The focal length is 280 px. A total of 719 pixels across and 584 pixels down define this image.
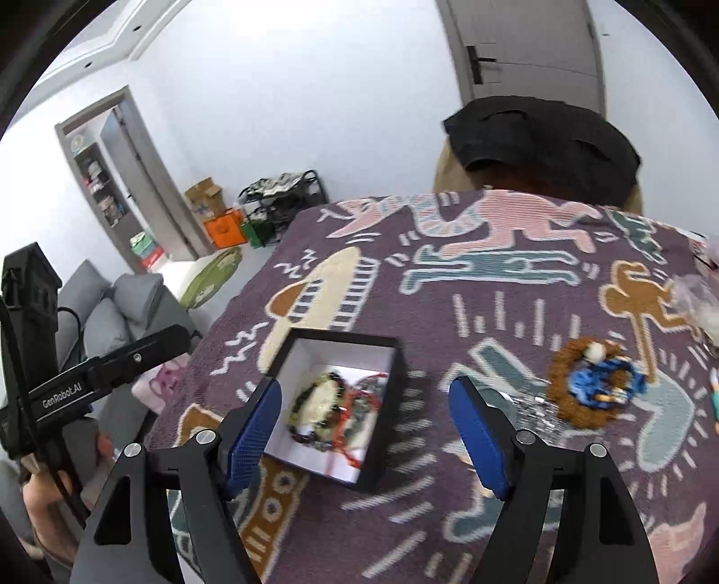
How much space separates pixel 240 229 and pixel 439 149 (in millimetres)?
1782

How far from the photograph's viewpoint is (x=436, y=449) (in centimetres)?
19.6

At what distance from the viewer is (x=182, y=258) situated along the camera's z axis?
2.671m

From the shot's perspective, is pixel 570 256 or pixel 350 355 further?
pixel 570 256

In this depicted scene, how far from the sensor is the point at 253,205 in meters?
1.901

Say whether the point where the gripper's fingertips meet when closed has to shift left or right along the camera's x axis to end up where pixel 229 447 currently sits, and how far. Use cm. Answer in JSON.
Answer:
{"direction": "left", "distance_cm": 4.0}

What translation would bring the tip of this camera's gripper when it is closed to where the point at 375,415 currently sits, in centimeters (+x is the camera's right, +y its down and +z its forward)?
(0.6, 3.3, 4.4)

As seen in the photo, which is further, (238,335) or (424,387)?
(238,335)

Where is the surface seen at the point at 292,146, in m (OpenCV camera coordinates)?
(-0.490, -1.122, 1.623)

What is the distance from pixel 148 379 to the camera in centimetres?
107.8

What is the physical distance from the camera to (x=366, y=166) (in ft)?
5.355

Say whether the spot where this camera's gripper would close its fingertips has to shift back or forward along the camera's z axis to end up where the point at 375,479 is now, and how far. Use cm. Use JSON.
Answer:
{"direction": "forward", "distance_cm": 5.3}

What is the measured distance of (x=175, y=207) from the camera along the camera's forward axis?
2114 millimetres

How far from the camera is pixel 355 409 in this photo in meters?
0.228

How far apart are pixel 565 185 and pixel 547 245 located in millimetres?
269

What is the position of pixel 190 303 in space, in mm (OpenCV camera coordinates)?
(-1426, -45, 1956)

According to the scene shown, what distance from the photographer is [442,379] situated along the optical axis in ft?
0.780

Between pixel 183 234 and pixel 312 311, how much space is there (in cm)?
284.2

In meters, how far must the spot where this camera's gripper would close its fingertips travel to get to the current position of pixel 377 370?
0.125

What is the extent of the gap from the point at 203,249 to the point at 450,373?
2.911 meters

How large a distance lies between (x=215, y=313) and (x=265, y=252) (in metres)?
0.663

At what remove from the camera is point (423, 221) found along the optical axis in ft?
1.387

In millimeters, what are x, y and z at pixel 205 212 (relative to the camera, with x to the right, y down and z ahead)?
(-1472, -903, 2158)

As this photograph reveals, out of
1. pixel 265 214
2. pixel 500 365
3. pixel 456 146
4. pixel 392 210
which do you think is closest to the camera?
pixel 500 365

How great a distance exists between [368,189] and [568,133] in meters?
1.507

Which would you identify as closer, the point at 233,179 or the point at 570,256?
the point at 570,256

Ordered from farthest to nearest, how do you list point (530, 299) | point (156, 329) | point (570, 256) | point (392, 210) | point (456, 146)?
point (156, 329), point (456, 146), point (392, 210), point (570, 256), point (530, 299)
